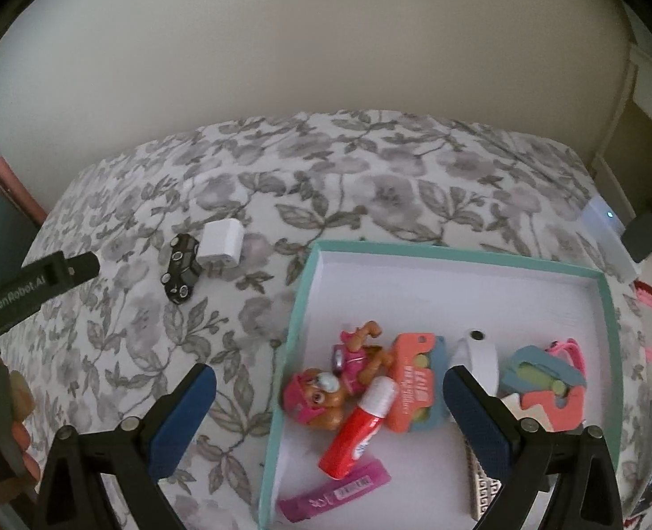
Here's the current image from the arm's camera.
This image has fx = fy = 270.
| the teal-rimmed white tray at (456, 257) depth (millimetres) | 204 |
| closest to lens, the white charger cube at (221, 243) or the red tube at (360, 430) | red tube |
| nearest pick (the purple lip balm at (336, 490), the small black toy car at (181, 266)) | purple lip balm |
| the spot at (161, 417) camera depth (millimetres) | 63 |
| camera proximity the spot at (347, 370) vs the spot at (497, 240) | spot at (347, 370) |
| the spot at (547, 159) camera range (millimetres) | 288 |
